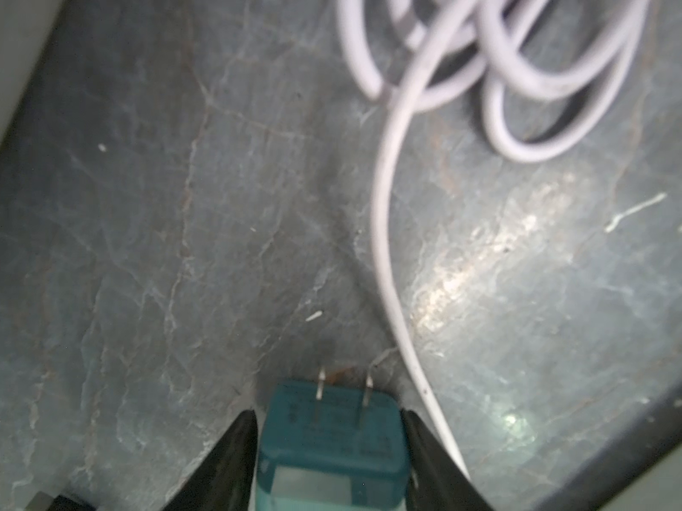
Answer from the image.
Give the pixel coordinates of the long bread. I don't see any long bread in this image.
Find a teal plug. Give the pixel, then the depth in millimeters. 330,442, 75 mm
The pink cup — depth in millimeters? This image doesn't seem to have a pink cup in it.
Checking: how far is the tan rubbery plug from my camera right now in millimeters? I can't tell, because I don't see any tan rubbery plug.
